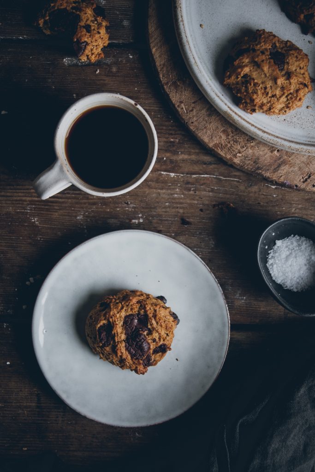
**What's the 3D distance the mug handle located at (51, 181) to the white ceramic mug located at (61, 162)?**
1.7 centimetres

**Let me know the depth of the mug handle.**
37.3 centimetres

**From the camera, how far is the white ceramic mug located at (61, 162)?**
37.6 centimetres

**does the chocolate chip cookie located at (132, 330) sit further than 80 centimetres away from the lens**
no

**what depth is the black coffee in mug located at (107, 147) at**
41.4 centimetres

